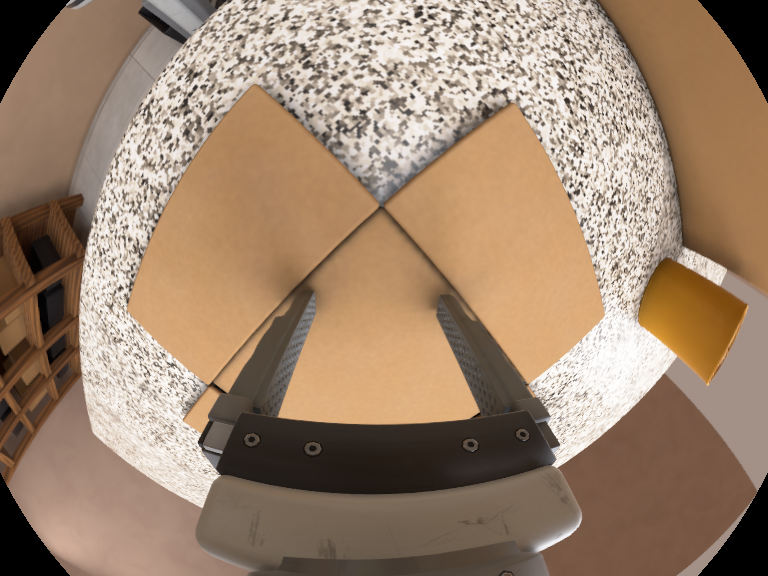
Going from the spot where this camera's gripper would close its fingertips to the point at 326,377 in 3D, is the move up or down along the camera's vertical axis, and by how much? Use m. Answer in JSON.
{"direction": "down", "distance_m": 0.062}

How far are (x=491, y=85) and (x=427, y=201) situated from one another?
0.095 meters

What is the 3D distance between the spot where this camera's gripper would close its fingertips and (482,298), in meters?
0.073

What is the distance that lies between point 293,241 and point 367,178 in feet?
0.188

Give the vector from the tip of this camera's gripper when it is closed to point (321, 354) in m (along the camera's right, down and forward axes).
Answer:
(-0.043, 0.040, 0.018)

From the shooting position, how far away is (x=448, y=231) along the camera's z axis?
0.484 feet

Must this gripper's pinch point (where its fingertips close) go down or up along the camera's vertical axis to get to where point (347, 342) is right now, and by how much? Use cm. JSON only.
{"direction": "down", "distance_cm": 2.9}

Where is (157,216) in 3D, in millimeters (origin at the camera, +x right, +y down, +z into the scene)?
(-170, -54, 134)

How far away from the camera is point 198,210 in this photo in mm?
128

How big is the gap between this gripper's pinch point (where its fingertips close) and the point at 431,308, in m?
0.038

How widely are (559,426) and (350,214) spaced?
16.61 inches

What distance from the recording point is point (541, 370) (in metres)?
0.210

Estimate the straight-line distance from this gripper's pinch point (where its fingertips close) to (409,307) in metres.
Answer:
0.023

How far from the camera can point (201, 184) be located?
121 millimetres

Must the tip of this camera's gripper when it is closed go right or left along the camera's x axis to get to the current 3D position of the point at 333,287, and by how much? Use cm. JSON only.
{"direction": "left", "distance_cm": 2.8}

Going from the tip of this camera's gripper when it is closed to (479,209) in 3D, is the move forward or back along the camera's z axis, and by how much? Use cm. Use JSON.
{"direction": "back", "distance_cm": 2.5}

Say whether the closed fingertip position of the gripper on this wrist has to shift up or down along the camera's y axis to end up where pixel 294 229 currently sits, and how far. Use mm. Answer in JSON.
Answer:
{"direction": "up", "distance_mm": 44}

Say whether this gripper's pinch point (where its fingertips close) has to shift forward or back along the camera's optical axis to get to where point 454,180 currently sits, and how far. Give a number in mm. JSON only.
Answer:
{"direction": "back", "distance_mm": 33}

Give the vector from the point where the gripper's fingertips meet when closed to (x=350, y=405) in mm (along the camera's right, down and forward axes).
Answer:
(-25, 95, 44)

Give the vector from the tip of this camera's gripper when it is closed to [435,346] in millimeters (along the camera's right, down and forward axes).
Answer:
(44, 34, 22)
